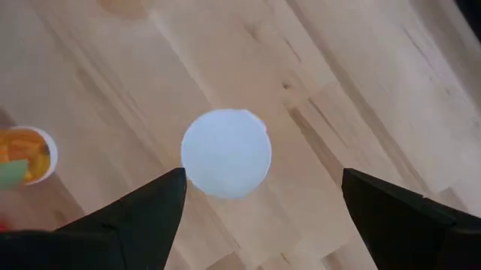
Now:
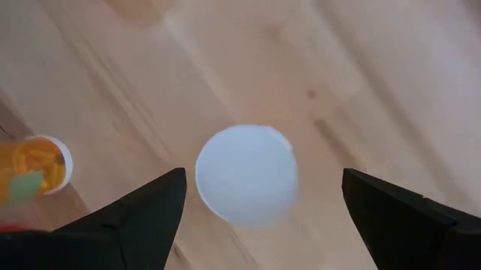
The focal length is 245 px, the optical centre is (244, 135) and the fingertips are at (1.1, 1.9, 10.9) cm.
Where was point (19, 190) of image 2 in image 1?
[3, 179]
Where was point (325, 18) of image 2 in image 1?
[297, 19]
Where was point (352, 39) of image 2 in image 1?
[320, 38]
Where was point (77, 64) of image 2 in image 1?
[65, 58]
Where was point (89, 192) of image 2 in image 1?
[76, 183]
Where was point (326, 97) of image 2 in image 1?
[299, 89]
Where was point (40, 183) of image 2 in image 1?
[24, 173]
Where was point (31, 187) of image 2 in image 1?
[14, 178]
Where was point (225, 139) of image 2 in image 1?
[206, 123]
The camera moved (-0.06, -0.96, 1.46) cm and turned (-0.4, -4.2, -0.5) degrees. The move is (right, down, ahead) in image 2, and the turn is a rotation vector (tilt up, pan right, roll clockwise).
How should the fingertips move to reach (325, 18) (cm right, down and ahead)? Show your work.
In image 1: (297, 19)
Lens distortion: small
Corrected for the turn = (297, 19) rotated by (0.4, 4.2, 0.5) degrees = (317, 15)
Disparity in x = 317 - 325 = -8 px, too small to triangulate
Estimated depth: about 15.8 cm
Right of the camera: about 5.3 cm
Down from the camera: about -7.7 cm
From the fingertips = (right, down, depth) - fingertips = (5.3, -7.7, 15.8) - (1.1, 1.9, 10.9) = (4.2, -9.6, 4.9) cm
Between the fingers? no
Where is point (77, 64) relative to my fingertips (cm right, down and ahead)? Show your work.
In image 1: (65, 58)
Lens distortion: small, but the parallax is too slight for a reliable depth
Estimated depth: about 17.9 cm
Right of the camera = (x - centre x) * depth / focal length = (77 - 244) * 17.9 / 245 = -12.2 cm
Down from the camera = (y - centre y) * depth / focal length = (64 - 135) * 17.9 / 245 = -5.2 cm
From the fingertips = (right, down, depth) - fingertips = (-12.2, -5.2, 17.9) - (1.1, 1.9, 10.9) = (-13.3, -7.1, 7.0) cm
Between the fingers? no
